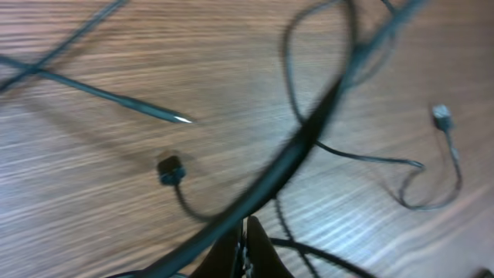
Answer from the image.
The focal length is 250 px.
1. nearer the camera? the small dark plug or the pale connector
It looks like the small dark plug is nearer.
